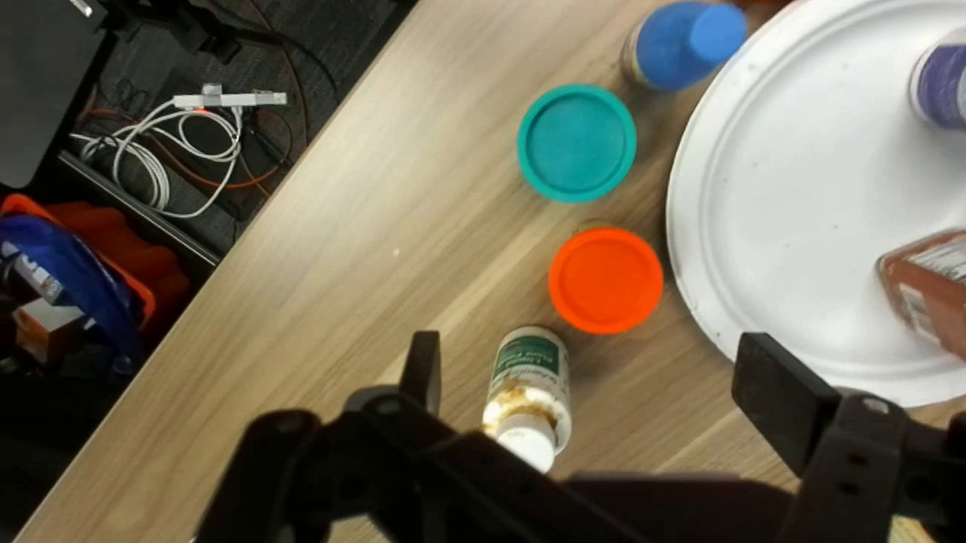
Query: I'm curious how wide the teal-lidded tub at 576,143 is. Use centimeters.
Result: Approximately 5.0 cm.
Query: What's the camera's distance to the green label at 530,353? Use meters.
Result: About 0.286 m.
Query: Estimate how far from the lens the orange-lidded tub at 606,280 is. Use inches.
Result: Approximately 10.2 in.
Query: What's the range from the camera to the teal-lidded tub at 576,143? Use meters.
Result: Around 0.242 m.
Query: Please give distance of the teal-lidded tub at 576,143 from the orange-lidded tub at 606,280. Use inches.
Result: Looks like 2.5 in.
